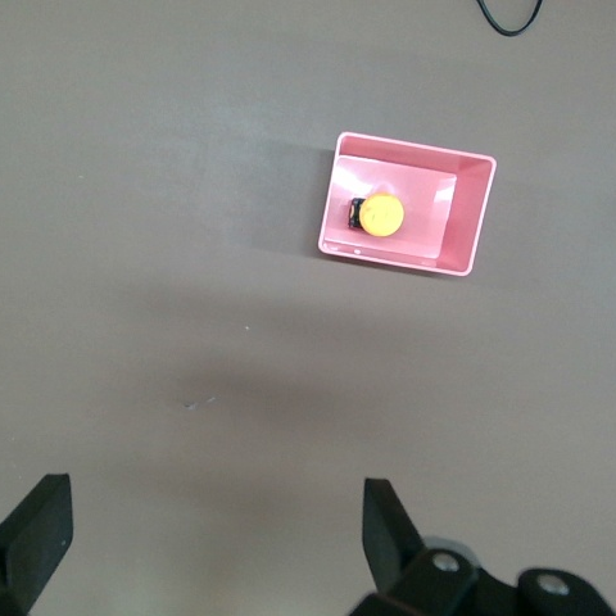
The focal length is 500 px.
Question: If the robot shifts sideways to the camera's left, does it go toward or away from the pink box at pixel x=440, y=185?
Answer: away from

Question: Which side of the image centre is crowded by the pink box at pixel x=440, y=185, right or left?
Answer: right

